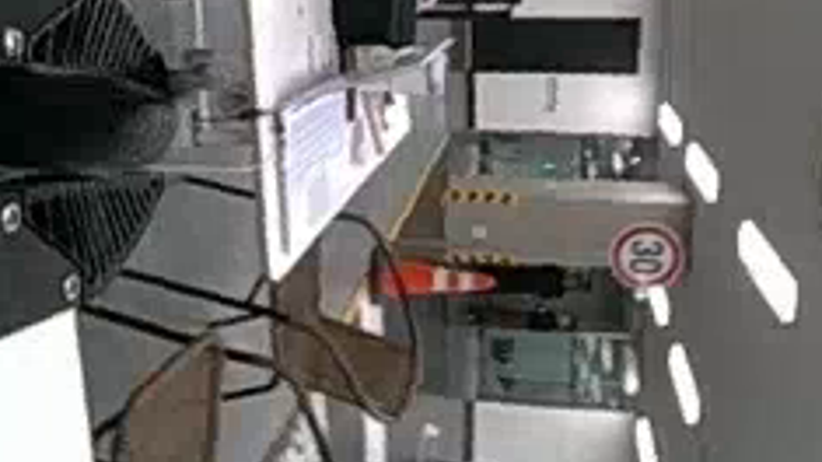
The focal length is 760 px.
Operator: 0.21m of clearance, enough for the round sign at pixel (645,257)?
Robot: no
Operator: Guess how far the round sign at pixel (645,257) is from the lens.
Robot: Roughly 510.6cm from the viewpoint.
